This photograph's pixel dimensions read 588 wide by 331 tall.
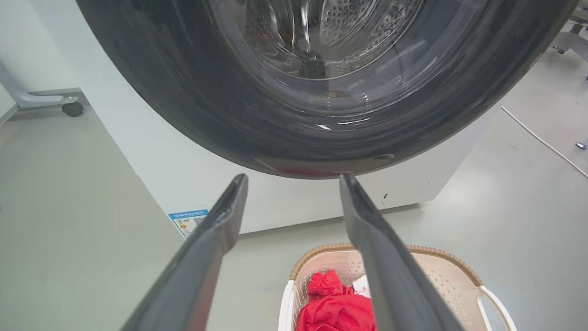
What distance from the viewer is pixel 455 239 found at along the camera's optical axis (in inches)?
23.83

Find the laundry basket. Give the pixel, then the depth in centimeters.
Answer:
(445, 280), 37.6 centimeters

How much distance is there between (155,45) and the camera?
0.221m

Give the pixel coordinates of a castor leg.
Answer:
[71, 109]

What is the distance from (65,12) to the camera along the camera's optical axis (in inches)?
8.04

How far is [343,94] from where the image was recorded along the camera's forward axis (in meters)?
0.334

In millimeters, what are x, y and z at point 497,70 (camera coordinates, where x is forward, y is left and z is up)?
(297, -268, 125)

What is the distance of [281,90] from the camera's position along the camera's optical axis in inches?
11.95

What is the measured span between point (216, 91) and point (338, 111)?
0.543 ft

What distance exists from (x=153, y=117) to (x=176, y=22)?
0.129m

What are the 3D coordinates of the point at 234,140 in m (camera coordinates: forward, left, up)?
(0.304, 0.078, 0.033)

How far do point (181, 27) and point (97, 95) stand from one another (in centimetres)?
14.4

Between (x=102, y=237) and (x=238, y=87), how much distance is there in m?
0.534

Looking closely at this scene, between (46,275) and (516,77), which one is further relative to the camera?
(46,275)

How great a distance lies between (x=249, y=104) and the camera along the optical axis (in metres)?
0.290

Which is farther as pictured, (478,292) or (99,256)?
(99,256)

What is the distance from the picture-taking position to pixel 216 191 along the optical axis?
411 mm

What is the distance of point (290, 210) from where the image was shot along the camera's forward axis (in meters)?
0.484

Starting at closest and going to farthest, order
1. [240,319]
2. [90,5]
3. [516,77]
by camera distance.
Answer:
1. [90,5]
2. [516,77]
3. [240,319]
